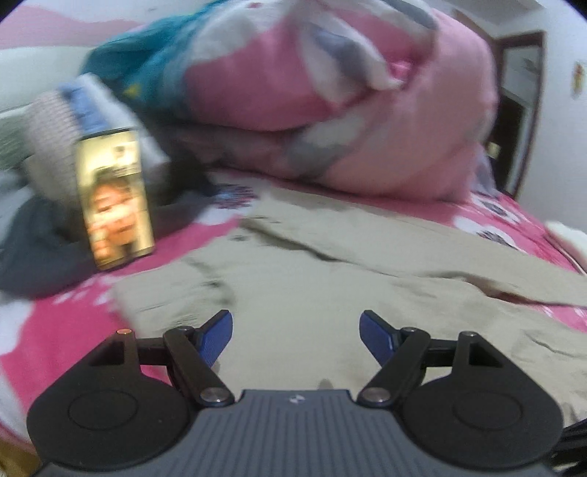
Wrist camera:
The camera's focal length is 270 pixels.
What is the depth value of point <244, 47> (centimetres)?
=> 40.0 centimetres
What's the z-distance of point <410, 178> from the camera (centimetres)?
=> 54.2 centimetres
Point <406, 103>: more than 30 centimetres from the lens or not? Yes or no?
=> yes
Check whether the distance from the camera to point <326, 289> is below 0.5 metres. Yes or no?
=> yes
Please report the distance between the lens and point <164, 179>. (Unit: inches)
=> 13.0 inches
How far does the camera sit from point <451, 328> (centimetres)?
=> 23.3 centimetres
